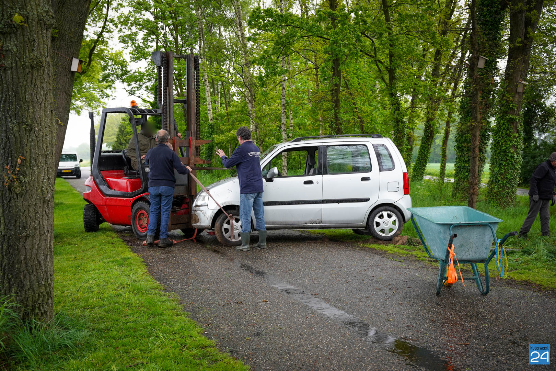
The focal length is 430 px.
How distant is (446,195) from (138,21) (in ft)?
62.7

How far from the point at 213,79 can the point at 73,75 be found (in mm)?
18963

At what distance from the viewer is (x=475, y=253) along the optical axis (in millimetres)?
5016

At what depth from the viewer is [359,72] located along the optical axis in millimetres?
20688

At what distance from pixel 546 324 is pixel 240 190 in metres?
5.08

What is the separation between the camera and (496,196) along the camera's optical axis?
1355 centimetres

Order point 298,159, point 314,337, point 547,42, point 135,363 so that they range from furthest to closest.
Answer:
point 298,159 → point 547,42 → point 314,337 → point 135,363

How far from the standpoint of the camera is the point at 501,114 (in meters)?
13.5

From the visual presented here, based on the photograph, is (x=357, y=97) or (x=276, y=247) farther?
(x=357, y=97)

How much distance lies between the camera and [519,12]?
1328 centimetres

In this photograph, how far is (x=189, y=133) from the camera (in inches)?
348

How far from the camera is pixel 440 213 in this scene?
19.5 feet

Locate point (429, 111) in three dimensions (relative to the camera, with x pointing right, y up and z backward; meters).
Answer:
(6.31, 3.08, -17.86)

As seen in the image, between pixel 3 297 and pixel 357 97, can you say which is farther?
pixel 357 97

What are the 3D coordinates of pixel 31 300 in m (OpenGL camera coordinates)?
(-2.12, -0.98, -3.69)

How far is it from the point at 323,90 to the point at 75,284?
1352 centimetres

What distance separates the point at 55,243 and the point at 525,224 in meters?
9.53

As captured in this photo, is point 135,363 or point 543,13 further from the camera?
point 543,13

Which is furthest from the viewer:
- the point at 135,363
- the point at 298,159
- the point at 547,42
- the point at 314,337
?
the point at 298,159

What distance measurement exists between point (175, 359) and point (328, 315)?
71.0 inches

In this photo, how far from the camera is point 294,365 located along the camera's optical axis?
3514mm

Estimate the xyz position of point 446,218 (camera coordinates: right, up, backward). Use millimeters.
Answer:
(2327, -453, -5926)

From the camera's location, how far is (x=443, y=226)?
497 cm
